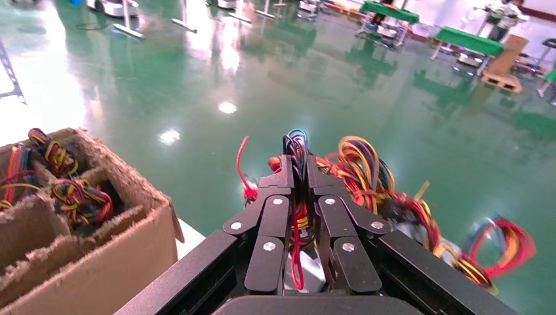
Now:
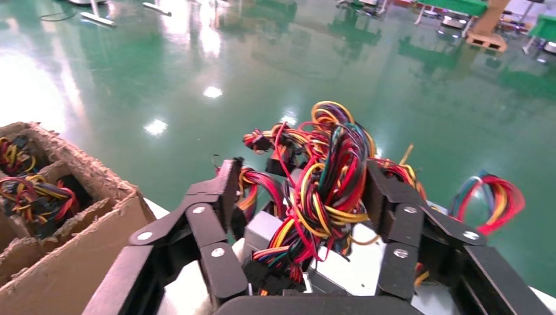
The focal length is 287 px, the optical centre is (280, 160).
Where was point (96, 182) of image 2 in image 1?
[131, 189]
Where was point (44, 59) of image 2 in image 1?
[75, 64]
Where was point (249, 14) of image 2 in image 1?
[270, 36]
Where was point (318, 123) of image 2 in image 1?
[345, 156]
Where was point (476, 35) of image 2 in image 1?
[492, 75]
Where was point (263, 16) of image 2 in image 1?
[284, 39]
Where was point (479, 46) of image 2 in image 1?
[494, 86]
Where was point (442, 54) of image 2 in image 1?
[457, 90]
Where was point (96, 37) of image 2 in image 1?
[124, 47]
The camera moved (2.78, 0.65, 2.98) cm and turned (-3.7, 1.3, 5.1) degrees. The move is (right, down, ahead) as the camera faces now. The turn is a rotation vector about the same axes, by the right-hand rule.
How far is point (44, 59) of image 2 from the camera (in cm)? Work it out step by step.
Same point in image 1: (75, 64)
Lens distortion: small
Corrected for the turn = (75, 64) rotated by (3.7, -1.3, -5.1) degrees = (51, 61)
Shift in x = 51 − 44 = 7 px, too small to triangulate
Depth ≈ 204.8 cm
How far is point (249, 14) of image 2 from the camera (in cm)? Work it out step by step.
Same point in image 1: (270, 36)
Lens distortion: small
Corrected for the turn = (270, 36) rotated by (3.7, -1.3, -5.1) degrees = (251, 15)
Shift in x = 251 − 249 = 2 px, too small to triangulate
Depth ≈ 330.3 cm
